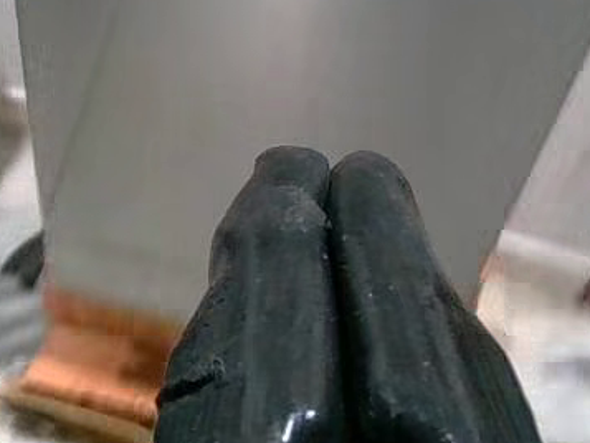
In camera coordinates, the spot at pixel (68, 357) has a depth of 89 cm.
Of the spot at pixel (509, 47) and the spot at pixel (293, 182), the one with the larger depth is the spot at pixel (509, 47).
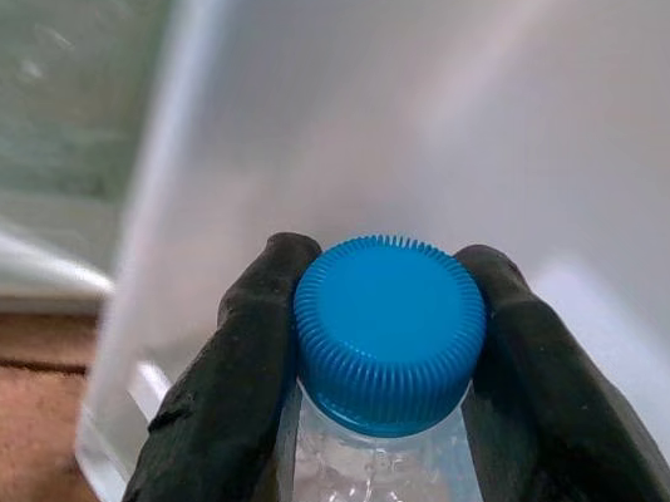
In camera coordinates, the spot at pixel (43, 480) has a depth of 30 cm.
